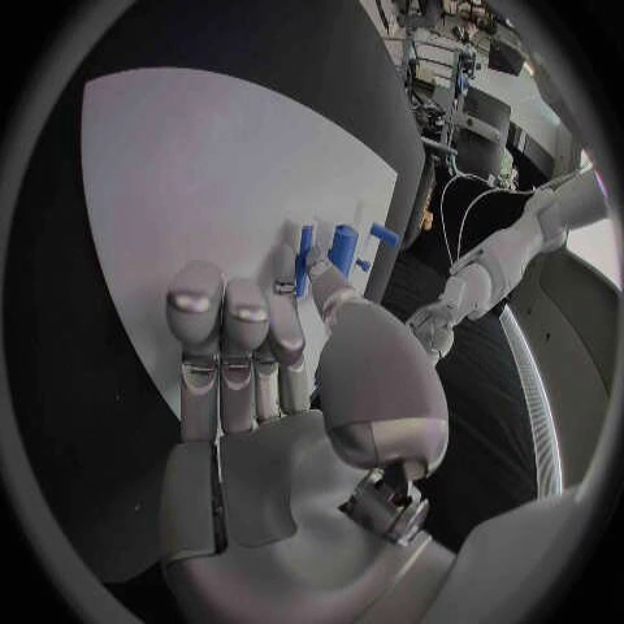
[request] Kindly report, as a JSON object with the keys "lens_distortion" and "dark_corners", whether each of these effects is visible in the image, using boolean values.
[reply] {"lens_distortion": true, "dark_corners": true}
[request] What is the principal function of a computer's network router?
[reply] A router forwards data packets between different computer networks.
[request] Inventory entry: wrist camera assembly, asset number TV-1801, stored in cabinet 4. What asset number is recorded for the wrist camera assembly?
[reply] The recorded asset number is TV-1801.
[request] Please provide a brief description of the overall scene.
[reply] A grey robotic hand reaches over a pale, flat surface on which several blue pieces can be seen. A second robotic arm extends from the right side of the view. Assorted equipment and cables are visible in the background.
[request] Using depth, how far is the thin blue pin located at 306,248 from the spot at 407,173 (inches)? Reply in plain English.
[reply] The distance of the thin blue pin located at 306,248 from the spot at 407,173 is about 15.5 inches.
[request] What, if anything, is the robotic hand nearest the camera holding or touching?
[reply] It appears to be holding a thin blue piece between its thumb and a finger.
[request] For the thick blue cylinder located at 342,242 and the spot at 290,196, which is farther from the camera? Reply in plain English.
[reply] Of the thick blue cylinder located at 342,242 and the spot at 290,196, the more remote from the camera is the thick blue cylinder located at 342,242.
